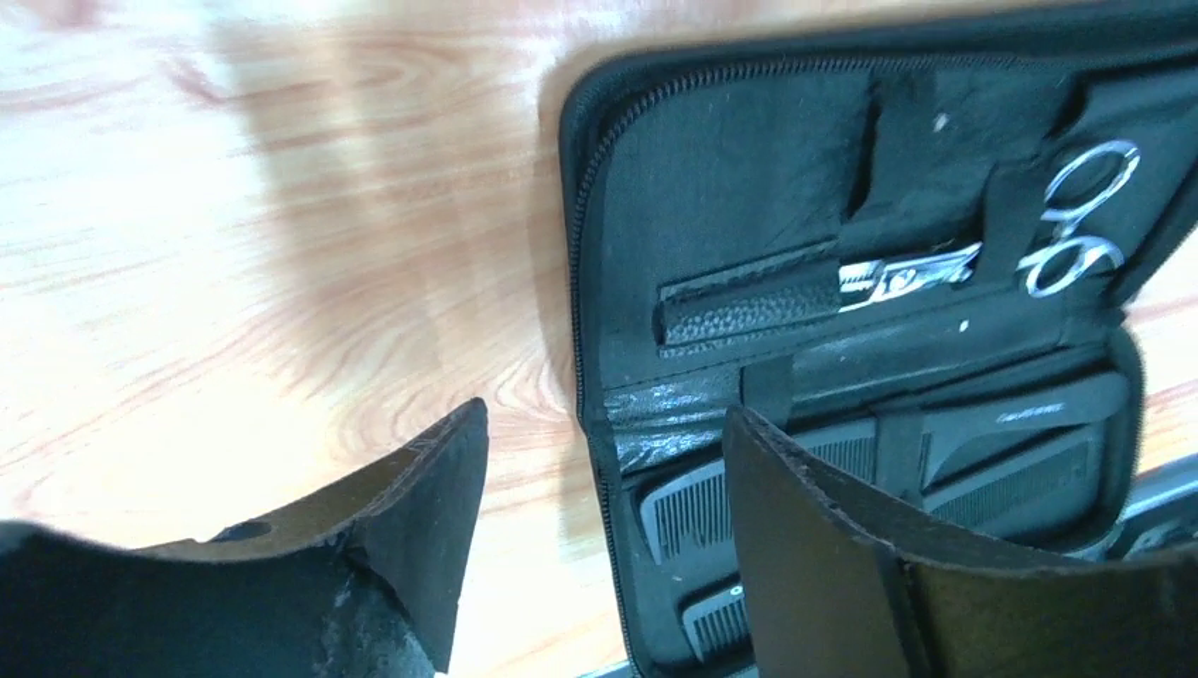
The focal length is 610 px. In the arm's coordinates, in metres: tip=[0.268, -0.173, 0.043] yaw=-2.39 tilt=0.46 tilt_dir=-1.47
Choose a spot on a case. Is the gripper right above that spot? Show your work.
Case: at (707, 141)
Where the gripper would land: (581, 369)
Offset right in the image: about 0.029 m
Offset up in the image: about 0.060 m
Image right, in the arm's axes = (cos(yaw), sin(yaw)) = (cos(-2.39), sin(-2.39)) = (-0.731, -0.683)
Image up, in the arm's axes = (-sin(yaw), cos(yaw)) = (0.683, -0.731)
Move = offset right * image right + offset up * image up = 0.029 * (-0.731, -0.683) + 0.060 * (0.683, -0.731) = (0.020, -0.064) m
New position = tip + move = (0.268, -0.173) + (0.020, -0.064) = (0.288, -0.237) m
Length of the move = sqrt(0.020^2 + (-0.064)^2) = 0.067 m
Lined up (within 0.02 m)? 0.067 >= 0.02, so no
